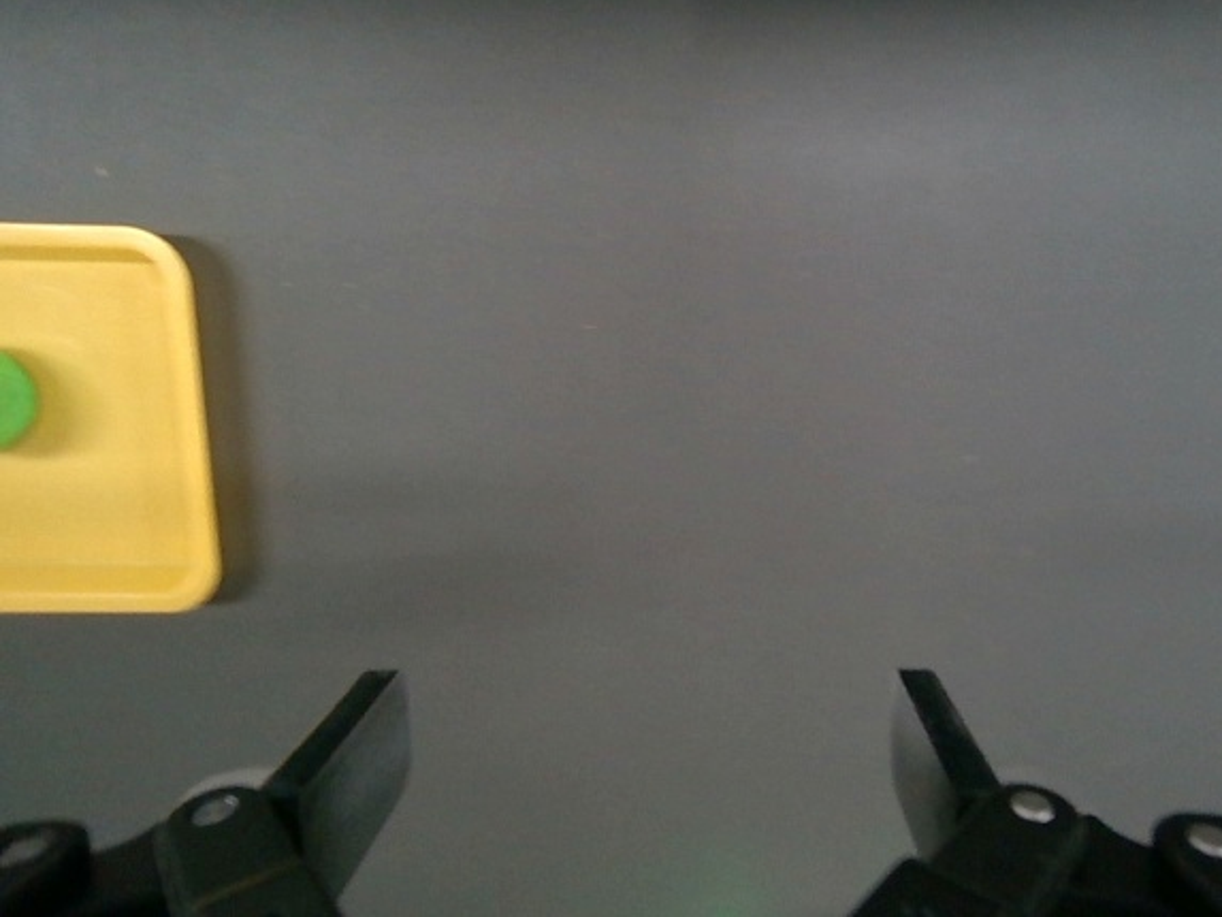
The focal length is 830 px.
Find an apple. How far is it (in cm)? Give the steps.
Location: (15, 399)
Edges: (19, 363), (19, 440)
Size in pixels = 440 - 363 = 77 px
True size ~ 5.3 cm
Depth = focal length * true size / size in pixels = 830 * 5.3 / 77 = 57.1 cm
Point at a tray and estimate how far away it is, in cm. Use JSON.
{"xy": [107, 427], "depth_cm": 57.4}
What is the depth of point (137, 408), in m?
0.572
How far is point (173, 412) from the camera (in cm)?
57.4
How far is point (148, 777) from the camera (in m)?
0.630
